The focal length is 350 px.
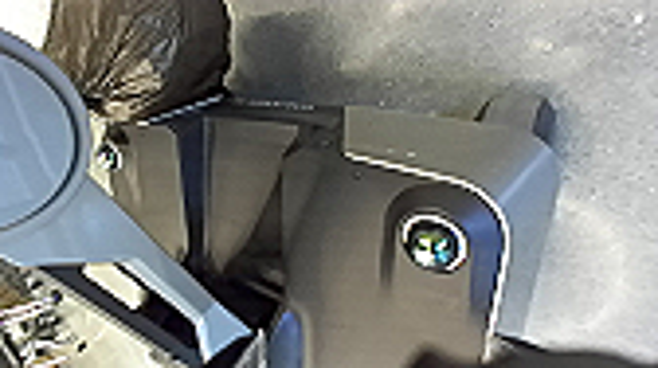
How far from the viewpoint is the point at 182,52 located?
504 mm

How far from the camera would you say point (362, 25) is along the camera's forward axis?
545mm

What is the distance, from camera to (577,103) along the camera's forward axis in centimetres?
42.6

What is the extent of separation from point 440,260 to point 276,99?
51.1 cm

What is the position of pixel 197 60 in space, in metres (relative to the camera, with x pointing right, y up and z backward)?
(-0.194, 0.184, -0.528)

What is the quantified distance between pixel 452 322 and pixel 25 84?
351mm

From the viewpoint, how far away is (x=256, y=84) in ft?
2.352

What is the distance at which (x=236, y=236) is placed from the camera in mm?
505

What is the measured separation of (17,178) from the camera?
8.22 inches

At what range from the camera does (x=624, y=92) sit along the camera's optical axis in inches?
15.67

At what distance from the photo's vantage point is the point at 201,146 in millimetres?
503

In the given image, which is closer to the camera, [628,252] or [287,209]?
[287,209]

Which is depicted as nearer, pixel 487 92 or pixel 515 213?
pixel 515 213

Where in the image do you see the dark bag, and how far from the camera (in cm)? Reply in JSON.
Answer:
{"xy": [146, 48], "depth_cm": 48.1}

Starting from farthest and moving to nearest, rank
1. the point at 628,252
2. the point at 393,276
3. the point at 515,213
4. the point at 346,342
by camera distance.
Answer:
the point at 628,252, the point at 346,342, the point at 393,276, the point at 515,213

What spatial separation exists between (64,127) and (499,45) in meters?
0.469

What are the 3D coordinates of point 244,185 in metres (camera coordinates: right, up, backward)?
(-0.112, -0.003, -0.478)
